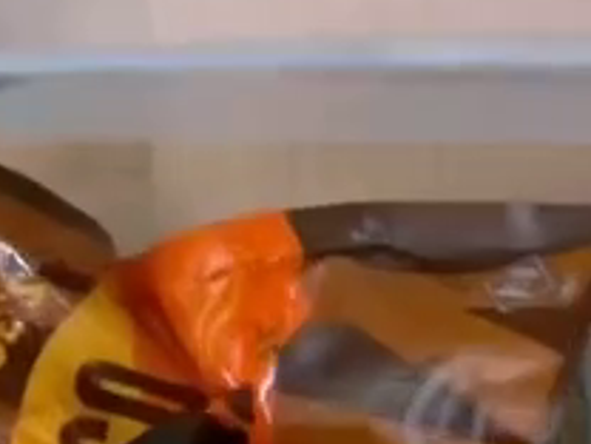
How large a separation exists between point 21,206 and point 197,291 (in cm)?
2.7

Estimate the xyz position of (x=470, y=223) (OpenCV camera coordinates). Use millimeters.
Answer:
(20, 0, 103)

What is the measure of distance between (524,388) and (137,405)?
4.6 centimetres

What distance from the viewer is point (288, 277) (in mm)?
107

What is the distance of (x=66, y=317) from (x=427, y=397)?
0.047 m

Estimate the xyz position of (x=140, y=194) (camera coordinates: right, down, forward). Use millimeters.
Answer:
(-25, -4, 152)

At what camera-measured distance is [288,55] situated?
0.142 m

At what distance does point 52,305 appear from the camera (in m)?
0.116

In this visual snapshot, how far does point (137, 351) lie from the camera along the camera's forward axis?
0.112 meters

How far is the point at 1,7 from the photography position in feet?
0.554

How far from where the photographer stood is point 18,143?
0.163 m

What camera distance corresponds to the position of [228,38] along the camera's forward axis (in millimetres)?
148

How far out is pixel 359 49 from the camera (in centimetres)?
13.5

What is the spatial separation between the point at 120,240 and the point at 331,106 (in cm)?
4.1

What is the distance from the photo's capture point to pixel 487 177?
12.8 cm

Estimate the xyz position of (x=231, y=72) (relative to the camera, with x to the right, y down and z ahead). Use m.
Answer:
(-0.010, -0.023, 0.147)

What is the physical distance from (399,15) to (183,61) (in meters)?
0.034
